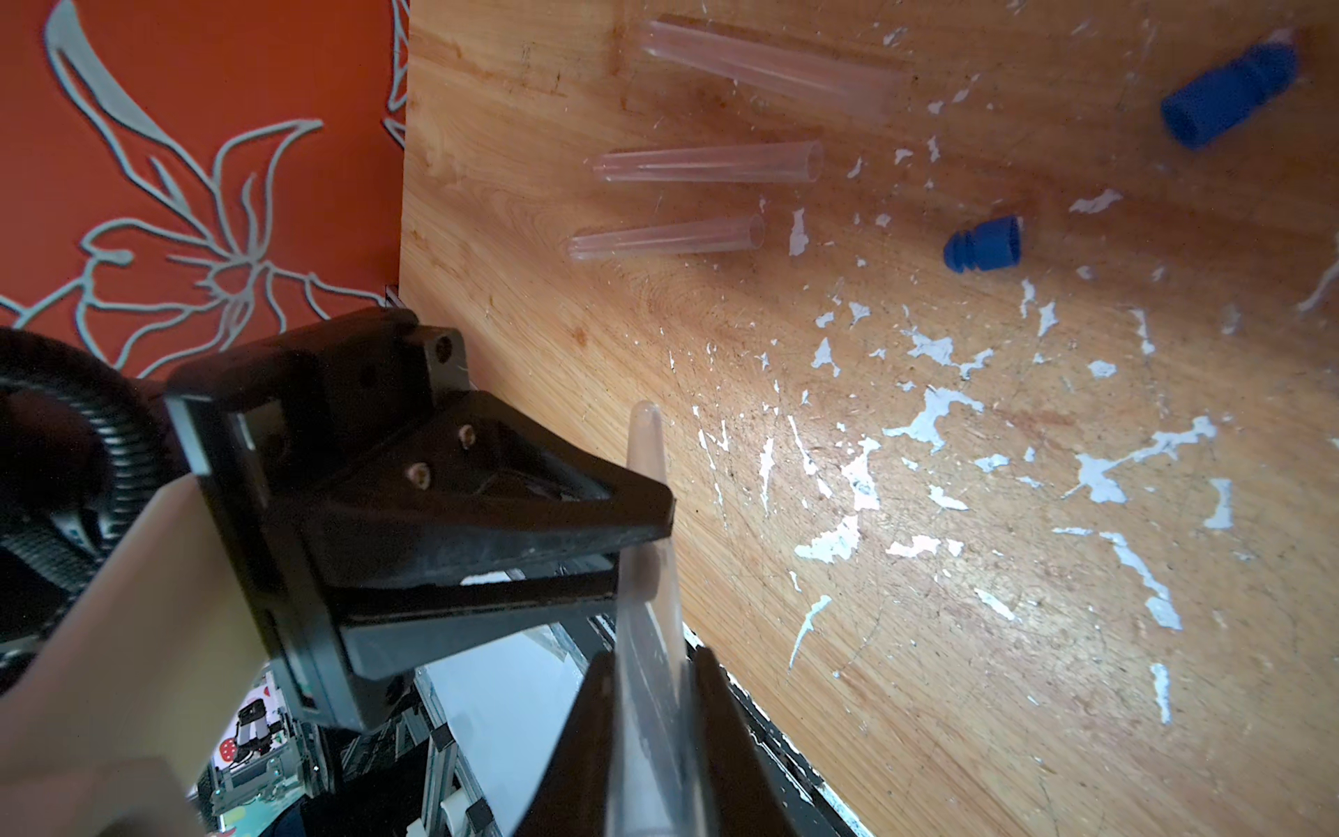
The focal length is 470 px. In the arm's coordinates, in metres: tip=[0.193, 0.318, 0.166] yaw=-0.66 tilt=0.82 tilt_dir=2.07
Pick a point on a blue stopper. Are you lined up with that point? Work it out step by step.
Blue stopper: at (987, 248)
Spot straight below the gripper: (905, 489)
Error right in the picture ~ 0.023 m
Error up in the picture ~ 0.090 m
Picture right, in the arm's axes = (cos(yaw), sin(yaw)) = (cos(-0.66), sin(-0.66)) = (0.790, -0.613)
Picture up, in the arm's axes = (-sin(yaw), cos(yaw)) = (0.613, 0.790)
Move = error right * picture right + error up * picture up = 0.023 * (0.790, -0.613) + 0.090 * (0.613, 0.790) = (0.073, 0.057) m
Goal = tip + move = (0.193, 0.318) + (0.073, 0.057) = (0.266, 0.375) m
Distance to move = sqrt(0.073**2 + 0.057**2) = 0.093 m
Lined up (within 0.02 m)? 0.093 >= 0.02, so no
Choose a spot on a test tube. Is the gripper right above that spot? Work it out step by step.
Test tube: at (858, 88)
Spot straight below the gripper: (905, 489)
Error right in the picture ~ -0.030 m
Error up in the picture ~ 0.155 m
Picture right, in the arm's axes = (cos(yaw), sin(yaw)) = (cos(-0.66), sin(-0.66)) = (0.790, -0.613)
Picture up, in the arm's axes = (-sin(yaw), cos(yaw)) = (0.613, 0.790)
Move = error right * picture right + error up * picture up = -0.030 * (0.790, -0.613) + 0.155 * (0.613, 0.790) = (0.071, 0.141) m
Goal = tip + move = (0.193, 0.318) + (0.071, 0.141) = (0.264, 0.459) m
Distance to move = sqrt(0.071**2 + 0.141**2) = 0.158 m
Lined up (within 0.02 m)? 0.158 >= 0.02, so no
